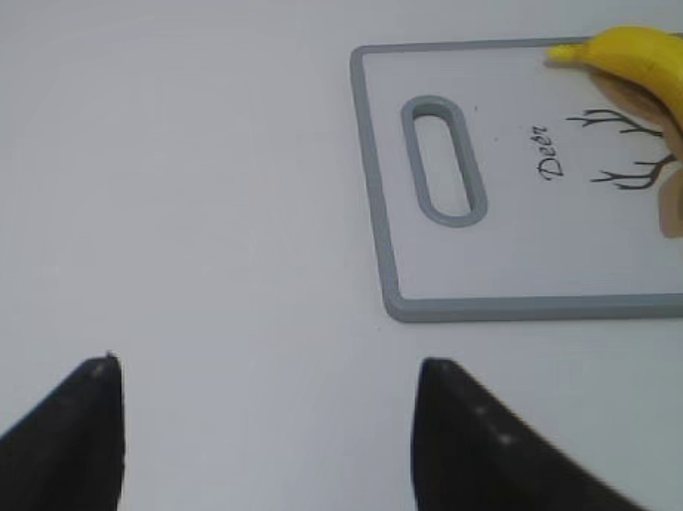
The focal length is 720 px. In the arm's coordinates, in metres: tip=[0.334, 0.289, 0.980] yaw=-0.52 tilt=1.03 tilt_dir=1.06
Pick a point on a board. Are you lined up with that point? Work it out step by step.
Board: pixel (516, 251)
Spot straight below the gripper: below the picture
Gap right in the picture ≈ 0.139 m
Gap up in the picture ≈ 0.192 m
Picture right, in the arm's axes = (cos(yaw), sin(yaw)) = (cos(-0.52), sin(-0.52)) = (0.868, -0.497)
Picture up, in the arm's axes = (-sin(yaw), cos(yaw)) = (0.497, 0.868)
Move = gap right * picture right + gap up * picture up = 0.139 * (0.868, -0.497) + 0.192 * (0.497, 0.868) = (0.216, 0.098) m
Goal = tip + move = (0.334, 0.289) + (0.216, 0.098) = (0.550, 0.387) m
Distance to move = sqrt(0.216^2 + 0.098^2) = 0.237 m
Lined up (within 0.02 m)? 0.237 >= 0.02, so no
